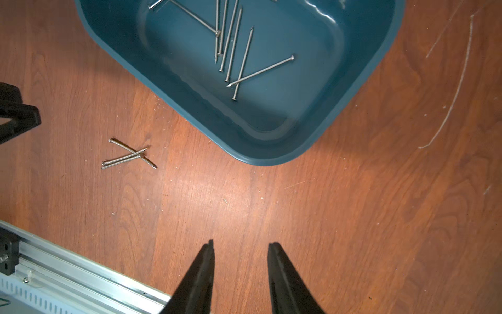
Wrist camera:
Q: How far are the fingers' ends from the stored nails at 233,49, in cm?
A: It's 21.8 centimeters.
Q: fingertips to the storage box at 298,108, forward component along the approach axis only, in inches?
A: 6.5 inches from the fingertips.
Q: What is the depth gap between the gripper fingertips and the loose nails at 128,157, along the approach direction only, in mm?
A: 156 millimeters more.
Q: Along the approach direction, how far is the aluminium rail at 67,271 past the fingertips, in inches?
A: Something like 4.1 inches.
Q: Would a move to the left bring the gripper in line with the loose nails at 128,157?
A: yes
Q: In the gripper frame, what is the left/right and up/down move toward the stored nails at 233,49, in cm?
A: You'd move 1.7 centimeters left and 10.1 centimeters up.
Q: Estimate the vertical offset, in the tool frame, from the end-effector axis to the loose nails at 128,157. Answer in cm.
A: You'd move 2.5 centimeters down.
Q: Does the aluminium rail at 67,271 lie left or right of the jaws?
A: From what I can see, left.
